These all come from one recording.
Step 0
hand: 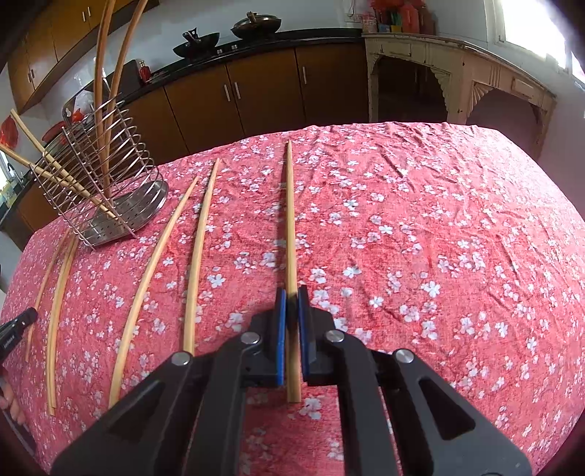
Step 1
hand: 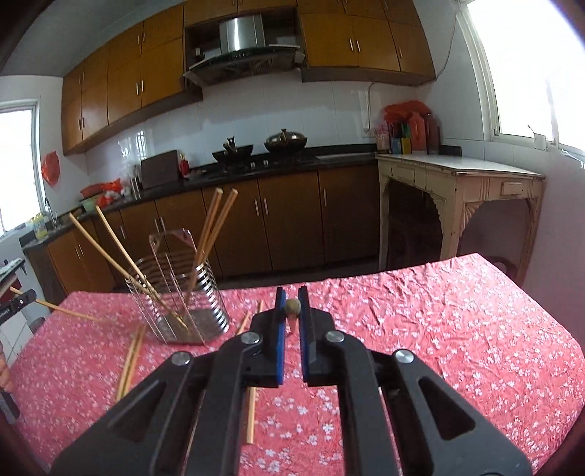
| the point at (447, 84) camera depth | 1116 millimetres |
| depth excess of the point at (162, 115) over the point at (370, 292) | 1190 millimetres |
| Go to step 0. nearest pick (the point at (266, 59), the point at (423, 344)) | the point at (423, 344) |
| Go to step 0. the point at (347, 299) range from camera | 124 millimetres |
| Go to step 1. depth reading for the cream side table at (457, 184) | 575 millimetres |
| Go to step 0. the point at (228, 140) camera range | 1227 millimetres |
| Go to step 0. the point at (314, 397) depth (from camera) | 91 millimetres |
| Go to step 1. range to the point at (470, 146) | 1136 millimetres |
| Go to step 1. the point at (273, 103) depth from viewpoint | 1615 millimetres |
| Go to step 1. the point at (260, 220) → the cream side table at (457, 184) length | 1132 millimetres |
